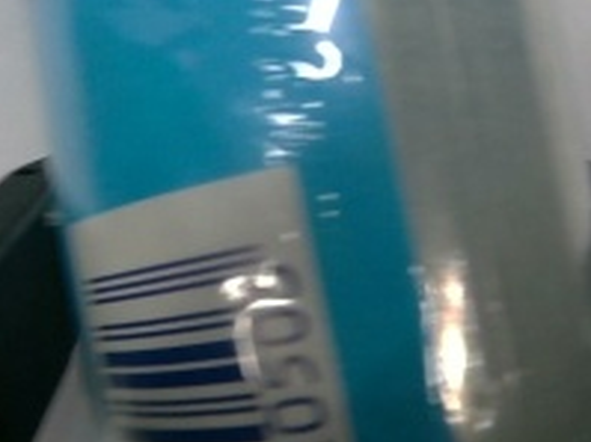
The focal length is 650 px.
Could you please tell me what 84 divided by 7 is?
12

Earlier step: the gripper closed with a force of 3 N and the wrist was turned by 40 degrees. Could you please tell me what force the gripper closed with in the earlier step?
The gripper closed with a force of 3 N.

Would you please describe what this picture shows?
It is a blurry close-up of a shiny blue and grey package with a barcode on a pale patch, with a dark object at the left edge.

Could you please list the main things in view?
Blue and grey shiny package, barcode, dark object

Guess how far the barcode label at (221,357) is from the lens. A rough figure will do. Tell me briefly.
Around 62 mm.

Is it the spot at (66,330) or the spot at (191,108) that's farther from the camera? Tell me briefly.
The spot at (66,330).

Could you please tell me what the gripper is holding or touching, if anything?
No gripper fingers can be clearly made out, so I can't tell whether it is holding or touching anything.

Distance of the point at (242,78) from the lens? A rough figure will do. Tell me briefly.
The camera is 59 mm from the point at (242,78).

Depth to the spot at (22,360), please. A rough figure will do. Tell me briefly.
76 mm from the camera.

